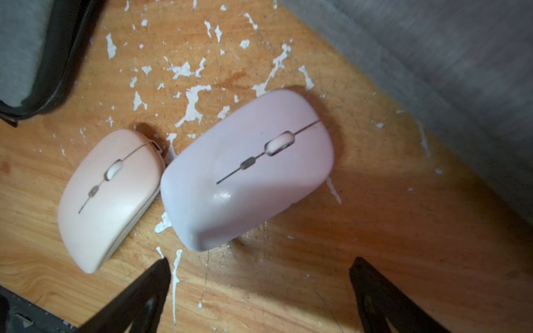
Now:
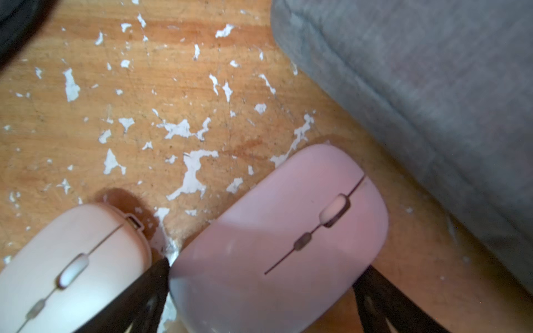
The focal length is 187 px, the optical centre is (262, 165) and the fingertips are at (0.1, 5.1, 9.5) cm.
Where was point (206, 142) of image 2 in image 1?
[202, 78]
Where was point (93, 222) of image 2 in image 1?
[126, 140]
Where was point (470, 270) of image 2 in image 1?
[442, 182]
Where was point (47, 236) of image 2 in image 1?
[98, 149]
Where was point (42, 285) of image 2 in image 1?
[96, 177]
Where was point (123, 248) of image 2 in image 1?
[145, 159]
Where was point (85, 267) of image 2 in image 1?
[121, 168]
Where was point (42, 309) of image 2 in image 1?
[97, 191]
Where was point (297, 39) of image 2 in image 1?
out of view
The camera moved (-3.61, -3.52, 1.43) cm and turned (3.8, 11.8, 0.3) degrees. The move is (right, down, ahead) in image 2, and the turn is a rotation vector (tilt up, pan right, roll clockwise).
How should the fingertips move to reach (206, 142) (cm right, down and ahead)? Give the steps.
Same point in image 1: (202, 78)
Lens distortion: small, but non-square pixels can throw off triangulation
Depth ~ 10.8 cm
Right of the camera = (x - centre x) * depth / focal length = (206 - 262) * 10.8 / 187 = -3.2 cm
Down from the camera = (y - centre y) * depth / focal length = (142 - 165) * 10.8 / 187 = -1.3 cm
Offset = (right, down, depth) - fingertips = (-3.2, -1.3, 10.8) - (0.1, 5.1, 9.5) = (-3.3, -6.4, 1.3) cm
Between the fingers? no
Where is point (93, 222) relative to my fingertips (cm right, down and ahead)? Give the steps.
Same point in image 1: (126, 140)
Lens distortion: small, but non-square pixels can throw off triangulation
Depth ~ 9.2 cm
Right of the camera ~ -8.3 cm
Down from the camera ~ 2.6 cm
Offset = (right, down, depth) - fingertips = (-8.3, 2.6, 9.2) - (0.1, 5.1, 9.5) = (-8.4, -2.5, -0.3) cm
Between the fingers? no
